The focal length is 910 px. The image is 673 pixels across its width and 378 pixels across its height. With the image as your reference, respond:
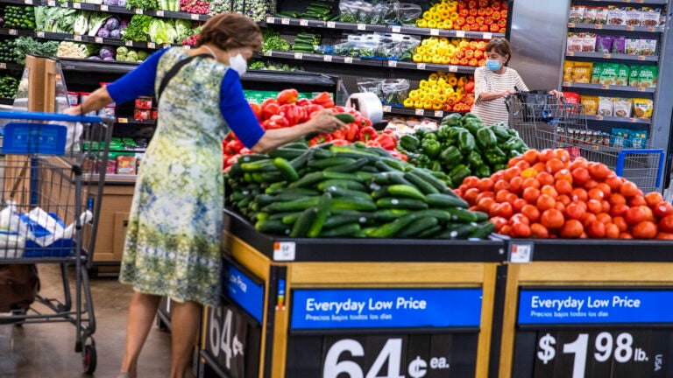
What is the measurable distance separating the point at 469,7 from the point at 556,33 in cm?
91

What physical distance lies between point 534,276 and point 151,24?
705cm

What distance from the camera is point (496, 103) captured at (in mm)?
7227

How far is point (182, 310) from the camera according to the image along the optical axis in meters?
3.67

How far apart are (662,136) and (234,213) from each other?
22.2ft

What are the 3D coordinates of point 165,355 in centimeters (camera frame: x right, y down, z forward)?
(-86, 83, 456)

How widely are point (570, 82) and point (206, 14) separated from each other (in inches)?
151

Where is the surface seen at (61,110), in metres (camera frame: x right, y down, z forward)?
(-1.72, -0.49, 5.70)

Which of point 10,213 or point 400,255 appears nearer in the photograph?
point 400,255

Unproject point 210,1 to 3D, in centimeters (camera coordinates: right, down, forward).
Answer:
(-136, -203, 984)

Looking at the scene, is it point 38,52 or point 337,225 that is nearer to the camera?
point 337,225

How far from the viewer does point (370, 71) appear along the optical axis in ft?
31.1

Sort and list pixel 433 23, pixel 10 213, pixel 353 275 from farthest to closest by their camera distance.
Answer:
pixel 433 23 > pixel 10 213 > pixel 353 275

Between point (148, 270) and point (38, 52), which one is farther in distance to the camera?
point (38, 52)

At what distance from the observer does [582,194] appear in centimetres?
378

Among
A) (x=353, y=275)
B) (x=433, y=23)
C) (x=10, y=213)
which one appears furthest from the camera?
(x=433, y=23)

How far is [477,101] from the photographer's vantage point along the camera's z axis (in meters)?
7.21

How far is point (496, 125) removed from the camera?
4.71 meters

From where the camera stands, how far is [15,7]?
10.8 metres

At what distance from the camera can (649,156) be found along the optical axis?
6.58 m

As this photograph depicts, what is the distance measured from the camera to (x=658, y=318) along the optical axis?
12.1ft

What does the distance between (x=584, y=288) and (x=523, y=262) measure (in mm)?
280

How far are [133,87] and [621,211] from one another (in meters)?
2.07
